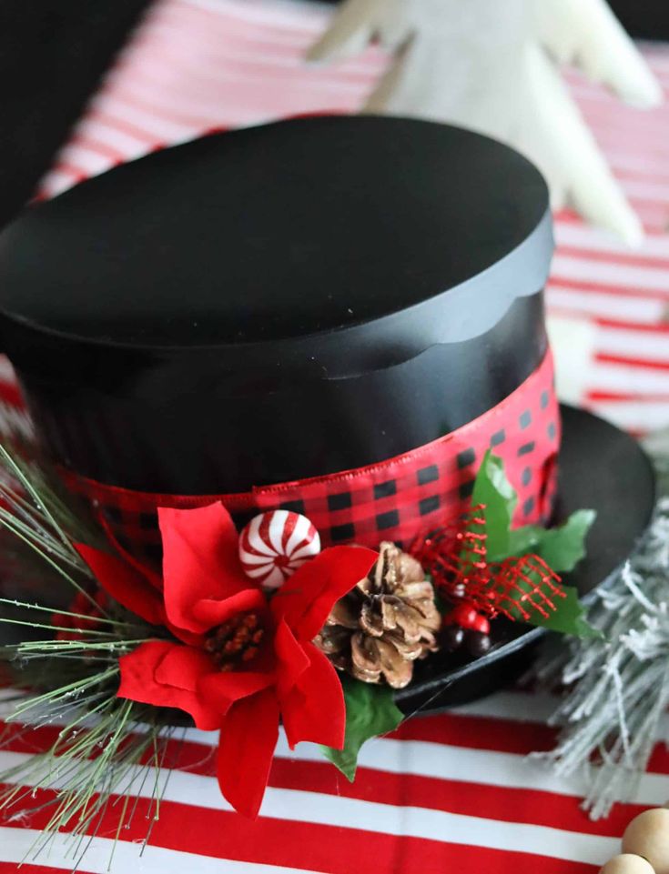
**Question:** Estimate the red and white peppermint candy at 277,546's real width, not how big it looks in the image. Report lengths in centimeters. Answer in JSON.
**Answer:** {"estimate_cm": 2.5}

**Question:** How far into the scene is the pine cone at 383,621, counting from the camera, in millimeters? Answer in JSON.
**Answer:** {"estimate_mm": 463}

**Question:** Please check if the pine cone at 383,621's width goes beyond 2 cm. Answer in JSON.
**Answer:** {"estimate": true}

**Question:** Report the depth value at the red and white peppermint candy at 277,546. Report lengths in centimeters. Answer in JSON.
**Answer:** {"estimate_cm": 46.7}

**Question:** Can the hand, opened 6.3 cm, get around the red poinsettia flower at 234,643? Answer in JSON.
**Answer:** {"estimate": false}

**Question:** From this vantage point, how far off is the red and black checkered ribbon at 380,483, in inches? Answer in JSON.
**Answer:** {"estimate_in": 18.7}

